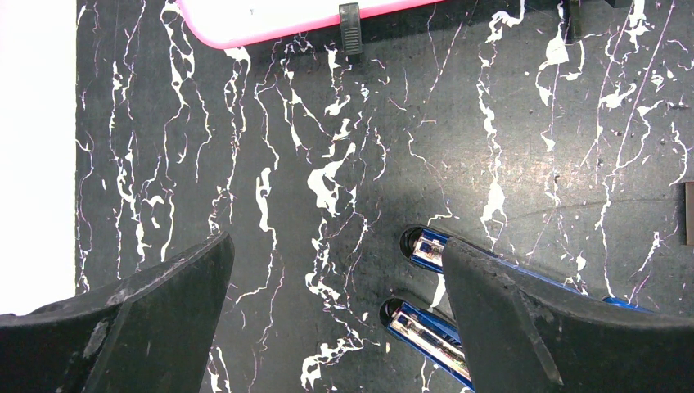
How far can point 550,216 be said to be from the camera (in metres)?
0.24

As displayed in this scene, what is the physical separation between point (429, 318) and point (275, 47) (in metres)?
0.24

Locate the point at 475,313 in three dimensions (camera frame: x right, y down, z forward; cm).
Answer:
(4.3, 3.6, 11.1)

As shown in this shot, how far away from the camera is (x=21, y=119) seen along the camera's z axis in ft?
1.07

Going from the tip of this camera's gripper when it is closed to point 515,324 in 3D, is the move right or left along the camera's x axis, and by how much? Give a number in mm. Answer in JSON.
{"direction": "right", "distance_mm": 45}

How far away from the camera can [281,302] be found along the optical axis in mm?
291

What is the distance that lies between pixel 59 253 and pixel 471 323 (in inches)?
15.84

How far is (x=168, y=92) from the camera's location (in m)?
0.32

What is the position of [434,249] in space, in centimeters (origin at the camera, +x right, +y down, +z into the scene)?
(6.2, 3.2, 23.1)

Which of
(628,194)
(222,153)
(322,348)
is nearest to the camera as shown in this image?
(628,194)

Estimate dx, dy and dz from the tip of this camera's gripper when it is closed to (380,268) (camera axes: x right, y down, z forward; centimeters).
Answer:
(3.3, 3.5, 12.0)

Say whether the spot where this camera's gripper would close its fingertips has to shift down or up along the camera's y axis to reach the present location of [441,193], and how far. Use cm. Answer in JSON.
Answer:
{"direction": "up", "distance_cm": 2.2}

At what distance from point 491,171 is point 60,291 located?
41.7cm

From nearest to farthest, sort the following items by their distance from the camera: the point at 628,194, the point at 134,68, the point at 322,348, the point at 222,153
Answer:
the point at 628,194
the point at 322,348
the point at 222,153
the point at 134,68

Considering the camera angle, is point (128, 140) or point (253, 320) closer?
point (253, 320)

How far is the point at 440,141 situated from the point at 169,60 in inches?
9.76

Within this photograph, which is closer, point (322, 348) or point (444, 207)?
point (444, 207)

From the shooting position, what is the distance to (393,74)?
266 millimetres

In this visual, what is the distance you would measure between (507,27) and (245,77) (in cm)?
20.5

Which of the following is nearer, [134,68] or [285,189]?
[285,189]

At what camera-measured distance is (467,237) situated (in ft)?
0.83

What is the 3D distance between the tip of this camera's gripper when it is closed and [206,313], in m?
0.06

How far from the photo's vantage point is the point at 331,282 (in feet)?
0.92

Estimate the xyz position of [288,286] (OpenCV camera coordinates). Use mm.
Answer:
(-42, 71, 289)

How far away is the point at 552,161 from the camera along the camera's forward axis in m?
0.24

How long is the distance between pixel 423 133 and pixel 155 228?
25.0 cm

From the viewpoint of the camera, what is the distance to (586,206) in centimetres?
23.4
